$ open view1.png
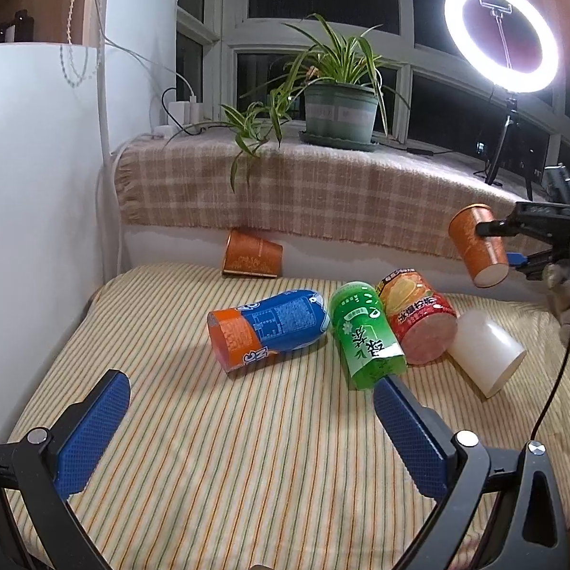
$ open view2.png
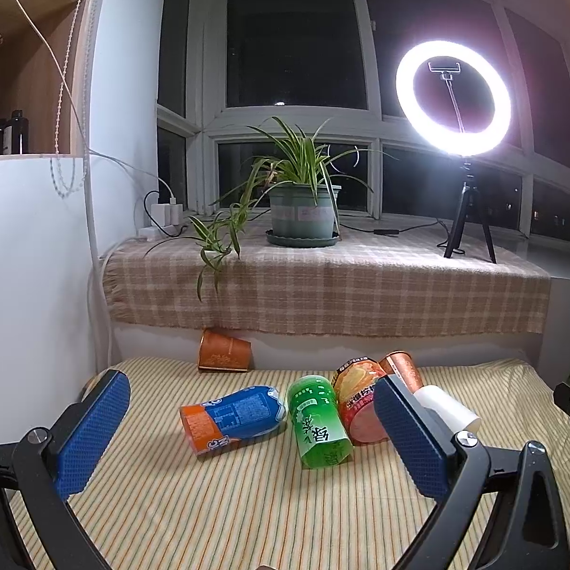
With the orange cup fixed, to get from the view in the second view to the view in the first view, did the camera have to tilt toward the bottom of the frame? Yes
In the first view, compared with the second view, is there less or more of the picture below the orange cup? More
